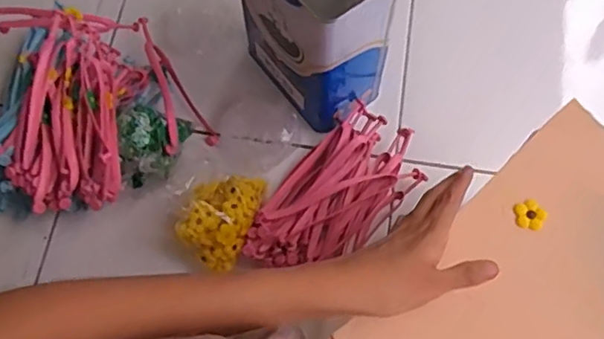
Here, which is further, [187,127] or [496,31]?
[496,31]

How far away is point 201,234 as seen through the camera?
65.1 cm

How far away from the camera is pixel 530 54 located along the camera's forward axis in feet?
3.037

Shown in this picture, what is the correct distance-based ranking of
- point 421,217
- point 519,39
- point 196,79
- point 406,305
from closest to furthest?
point 406,305 → point 421,217 → point 196,79 → point 519,39

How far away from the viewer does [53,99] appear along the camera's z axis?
26.00 inches

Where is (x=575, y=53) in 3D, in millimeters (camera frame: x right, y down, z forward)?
(415, -177, 893)

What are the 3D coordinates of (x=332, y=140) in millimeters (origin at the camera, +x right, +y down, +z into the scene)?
(36, -35, 696)

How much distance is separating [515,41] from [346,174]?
1.442ft

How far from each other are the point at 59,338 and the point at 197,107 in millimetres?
463

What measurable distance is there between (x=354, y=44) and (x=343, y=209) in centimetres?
18.9

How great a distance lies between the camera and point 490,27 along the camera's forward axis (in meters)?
0.936

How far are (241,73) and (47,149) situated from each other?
9.74 inches

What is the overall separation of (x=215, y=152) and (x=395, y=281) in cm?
40.8

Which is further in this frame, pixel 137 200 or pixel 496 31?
pixel 496 31

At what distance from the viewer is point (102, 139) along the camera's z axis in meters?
0.645

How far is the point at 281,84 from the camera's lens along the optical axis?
28.71 inches

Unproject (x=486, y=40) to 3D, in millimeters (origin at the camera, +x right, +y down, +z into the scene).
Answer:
(295, -206, 940)

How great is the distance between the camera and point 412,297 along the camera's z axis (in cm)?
36.8

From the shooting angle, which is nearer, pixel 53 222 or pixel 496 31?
pixel 53 222

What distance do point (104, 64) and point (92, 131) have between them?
0.273ft

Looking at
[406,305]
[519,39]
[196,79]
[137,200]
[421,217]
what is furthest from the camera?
[519,39]

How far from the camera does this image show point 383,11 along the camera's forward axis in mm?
568

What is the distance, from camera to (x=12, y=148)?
0.657 meters
